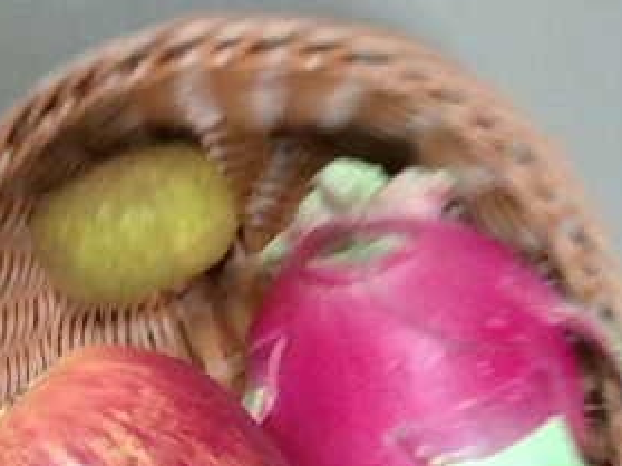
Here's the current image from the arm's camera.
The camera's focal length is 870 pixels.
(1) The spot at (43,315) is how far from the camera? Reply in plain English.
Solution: The distance from the camera to the spot at (43,315) comes out to 32.0 cm.
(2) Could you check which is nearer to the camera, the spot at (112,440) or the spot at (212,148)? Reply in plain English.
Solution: In this photo, of the spot at (112,440) and the spot at (212,148), the one closer to the camera is the spot at (112,440).
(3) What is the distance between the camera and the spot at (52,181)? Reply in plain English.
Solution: The spot at (52,181) is at a depth of 28.8 cm.
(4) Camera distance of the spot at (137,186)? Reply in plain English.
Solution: From where the picture was taken, the spot at (137,186) is about 27.2 cm away.
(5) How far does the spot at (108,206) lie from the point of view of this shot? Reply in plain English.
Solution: The range from the camera to the spot at (108,206) is 26.9 cm.
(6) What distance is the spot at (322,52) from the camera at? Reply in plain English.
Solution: Measured from the camera, the spot at (322,52) is 27.2 cm away.
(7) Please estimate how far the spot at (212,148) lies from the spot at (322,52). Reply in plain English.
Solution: The spot at (212,148) and the spot at (322,52) are 5.9 cm apart.
